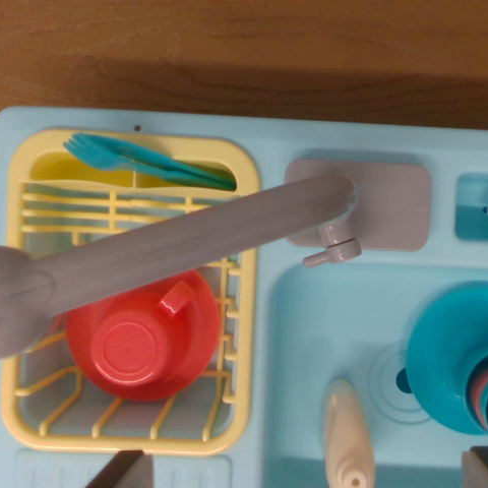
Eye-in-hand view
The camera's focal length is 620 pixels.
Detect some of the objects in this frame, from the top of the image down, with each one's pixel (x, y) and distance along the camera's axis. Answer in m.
- teal fork: [103, 154]; 0.337 m
- yellow dish rack: [57, 202]; 0.389 m
- red cup: [149, 342]; 0.375 m
- beige plastic bottle: [349, 450]; 0.341 m

